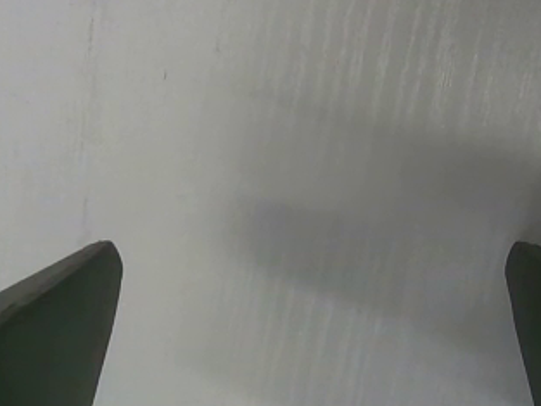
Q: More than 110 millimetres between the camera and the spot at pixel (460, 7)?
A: Yes.
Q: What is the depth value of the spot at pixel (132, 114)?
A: That's 215 millimetres.
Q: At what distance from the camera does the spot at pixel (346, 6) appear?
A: The depth is 169 millimetres.
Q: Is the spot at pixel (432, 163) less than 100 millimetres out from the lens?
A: No.
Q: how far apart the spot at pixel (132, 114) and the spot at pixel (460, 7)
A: Roughly 108 millimetres.
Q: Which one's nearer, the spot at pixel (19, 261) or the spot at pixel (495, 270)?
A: Should be the spot at pixel (495, 270).
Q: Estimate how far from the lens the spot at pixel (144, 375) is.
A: The depth is 229 millimetres.
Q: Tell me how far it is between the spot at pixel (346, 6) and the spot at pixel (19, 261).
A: approx 160 millimetres
